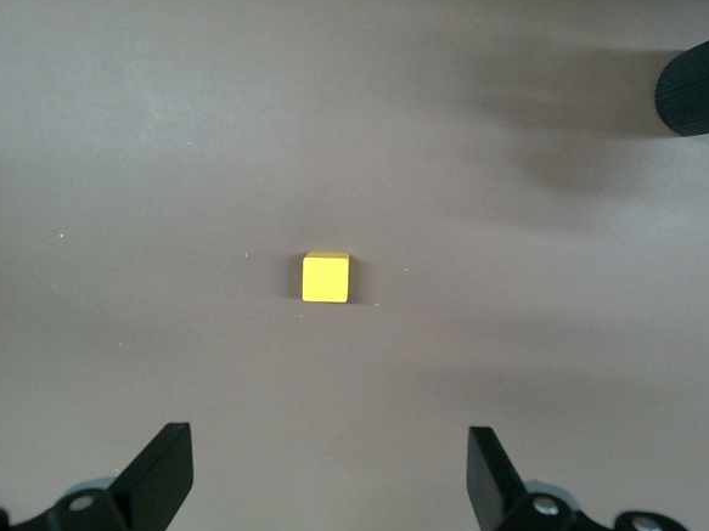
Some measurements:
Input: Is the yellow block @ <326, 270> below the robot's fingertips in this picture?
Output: no
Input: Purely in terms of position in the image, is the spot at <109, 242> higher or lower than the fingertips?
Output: higher
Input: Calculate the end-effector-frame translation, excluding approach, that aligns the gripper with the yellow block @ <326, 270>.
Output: left by 1.1 inches, up by 0.6 inches
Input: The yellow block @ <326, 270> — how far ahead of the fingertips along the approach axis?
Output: 14.0 inches
